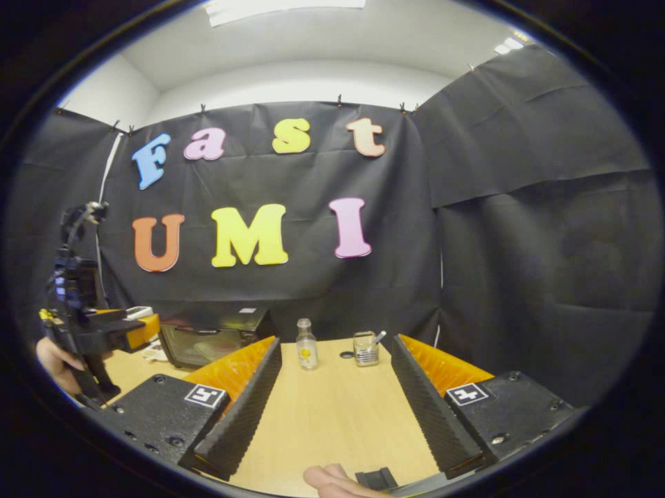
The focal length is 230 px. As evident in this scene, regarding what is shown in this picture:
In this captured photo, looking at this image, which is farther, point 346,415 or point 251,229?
point 251,229

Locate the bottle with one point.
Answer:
(305, 344)

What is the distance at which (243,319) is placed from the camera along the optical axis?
60.9 centimetres

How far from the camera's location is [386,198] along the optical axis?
1.05 meters

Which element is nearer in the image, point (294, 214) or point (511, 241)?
point (511, 241)

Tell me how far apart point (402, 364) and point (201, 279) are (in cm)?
100.0

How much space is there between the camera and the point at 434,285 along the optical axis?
1.04m

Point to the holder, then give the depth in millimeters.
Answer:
[365, 348], 651 millimeters

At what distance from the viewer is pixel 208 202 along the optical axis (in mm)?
919

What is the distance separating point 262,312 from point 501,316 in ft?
2.95

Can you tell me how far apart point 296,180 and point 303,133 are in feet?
1.03

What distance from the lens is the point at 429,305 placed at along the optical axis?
103.3 cm

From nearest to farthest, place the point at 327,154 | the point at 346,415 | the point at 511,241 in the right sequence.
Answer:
the point at 346,415 < the point at 511,241 < the point at 327,154

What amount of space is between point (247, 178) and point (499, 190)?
3.600 ft

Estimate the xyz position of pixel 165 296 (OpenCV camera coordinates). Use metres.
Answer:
(-0.799, 0.251, 0.816)

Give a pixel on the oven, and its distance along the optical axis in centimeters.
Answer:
(208, 337), 53.2 centimeters

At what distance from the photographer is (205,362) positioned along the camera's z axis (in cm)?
52.5

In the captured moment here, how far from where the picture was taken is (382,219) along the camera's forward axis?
1.05 meters

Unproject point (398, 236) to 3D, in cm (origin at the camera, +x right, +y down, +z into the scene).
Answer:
(32.1, -6.8, 104.5)

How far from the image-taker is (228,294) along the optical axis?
2.952 ft
